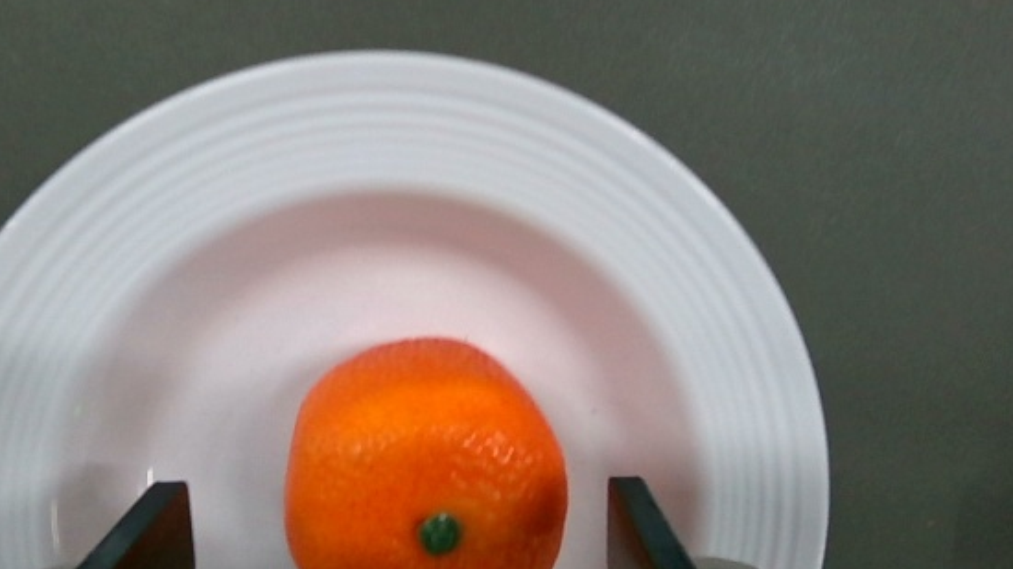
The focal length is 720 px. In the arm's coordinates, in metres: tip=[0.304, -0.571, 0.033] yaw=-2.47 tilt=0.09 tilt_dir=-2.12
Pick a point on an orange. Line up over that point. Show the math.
Orange: pixel (428, 488)
Where the gripper would land: (402, 526)
Gap right in the image: about 0.004 m
Gap up in the image: about 0.018 m
Image right, in the arm's axes = (cos(yaw), sin(yaw)) = (cos(-2.47), sin(-2.47)) = (-0.783, -0.622)
Image up, in the arm's axes = (-sin(yaw), cos(yaw)) = (0.622, -0.783)
Move = gap right * image right + gap up * image up = 0.004 * (-0.783, -0.622) + 0.018 * (0.622, -0.783) = (0.008, -0.017) m
New position = tip + move = (0.304, -0.571) + (0.008, -0.017) = (0.312, -0.588) m
Length of the move = sqrt(0.008^2 + (-0.017)^2) = 0.019 m
Already lined up (within 0.02 m)? 0.019 < 0.02, so yes
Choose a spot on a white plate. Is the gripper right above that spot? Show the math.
White plate: pixel (301, 212)
Where the gripper would land: (402, 526)
Gap right in the image: about -0.023 m
Gap up in the image: about 0.073 m
Image right, in the arm's axes = (cos(yaw), sin(yaw)) = (cos(-2.47), sin(-2.47)) = (-0.783, -0.622)
Image up, in the arm's axes = (-sin(yaw), cos(yaw)) = (0.622, -0.783)
Move = gap right * image right + gap up * image up = -0.023 * (-0.783, -0.622) + 0.073 * (0.622, -0.783) = (0.063, -0.043) m
New position = tip + move = (0.304, -0.571) + (0.063, -0.043) = (0.367, -0.614) m
Length of the move = sqrt(0.063^2 + (-0.043)^2) = 0.076 m
Lined up (within 0.02 m)? 0.076 >= 0.02, so no
